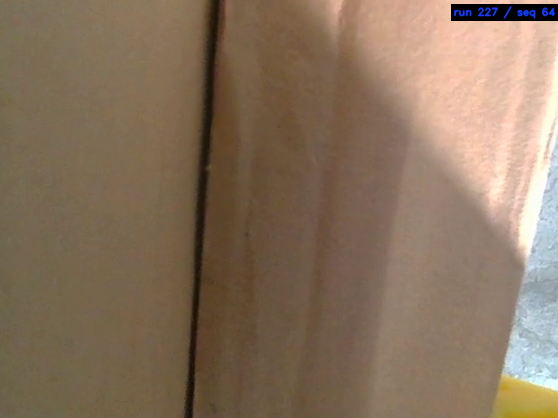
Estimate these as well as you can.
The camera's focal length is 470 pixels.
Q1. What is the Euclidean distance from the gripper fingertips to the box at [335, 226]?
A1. 0.046 m

